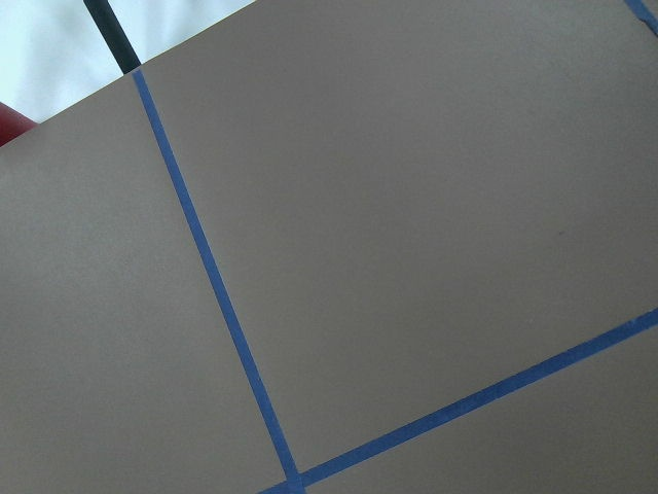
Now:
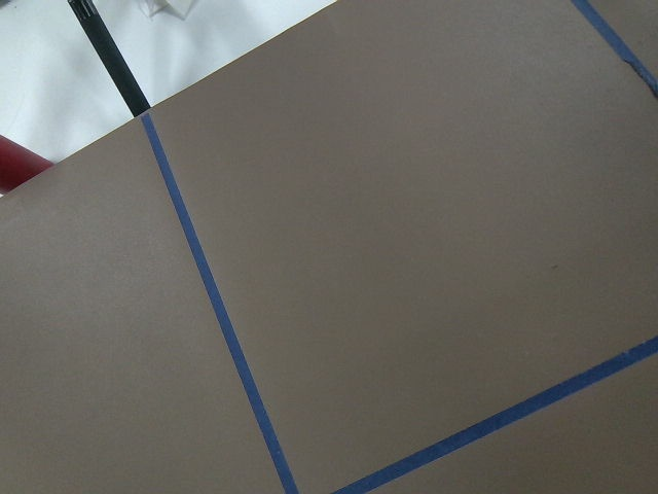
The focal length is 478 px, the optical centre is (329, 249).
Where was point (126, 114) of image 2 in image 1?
[117, 73]
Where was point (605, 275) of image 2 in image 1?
[614, 241]
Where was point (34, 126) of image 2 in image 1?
[20, 87]
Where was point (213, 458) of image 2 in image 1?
[205, 425]
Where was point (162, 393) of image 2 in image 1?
[153, 359]
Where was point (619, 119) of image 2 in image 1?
[633, 81]
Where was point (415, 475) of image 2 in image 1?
[414, 444]
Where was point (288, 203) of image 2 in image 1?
[286, 164]
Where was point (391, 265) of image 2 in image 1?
[392, 229]
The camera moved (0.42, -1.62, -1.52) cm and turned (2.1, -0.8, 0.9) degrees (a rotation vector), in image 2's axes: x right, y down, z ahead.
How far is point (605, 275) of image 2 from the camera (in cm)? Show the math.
Same point in image 1: (614, 241)
Lens distortion: small
With the camera's turn undone = (614, 241) rotated by (-2.1, 0.8, -0.9) degrees = (623, 254)
Disparity in y = 254 - 275 = -21 px
Pixels from centre = 254 - 249 = 5 px
Depth = (focal length * move down - pixels from centre * move ahead) / disparity = (478 * (-1.62) - 5 * (-1.52)) / (-21) = (-774.36 - (-7.6)) / (-21) = -766.76 / (-21) = 36.5 cm
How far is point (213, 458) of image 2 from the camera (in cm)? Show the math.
Same point in image 1: (205, 425)
Lens distortion: small
With the camera's turn undone = (205, 425) rotated by (-2.1, 0.8, -0.9) degrees = (213, 446)
Disparity in y = 446 - 458 = -12 px
Pixels from centre = 446 - 249 = 197 px
Depth = (focal length * move down - pixels from centre * move ahead) / disparity = (478 * (-1.62) - 197 * (-1.52)) / (-12) = (-774.36 - (-299.44)) / (-12) = -474.92 / (-12) = 39.6 cm
